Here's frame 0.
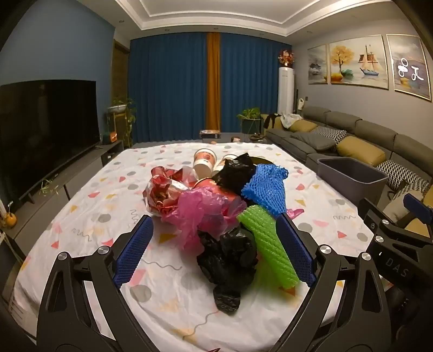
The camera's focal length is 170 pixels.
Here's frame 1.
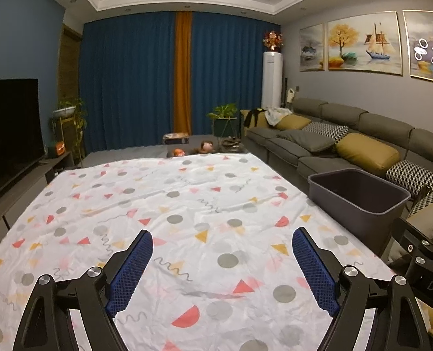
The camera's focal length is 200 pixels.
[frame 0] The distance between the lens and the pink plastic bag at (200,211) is 214 millimeters.
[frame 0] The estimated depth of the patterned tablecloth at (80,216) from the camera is 272 millimeters.
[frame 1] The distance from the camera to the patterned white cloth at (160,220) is 361 millimeters.
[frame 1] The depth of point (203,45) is 2769 millimeters.
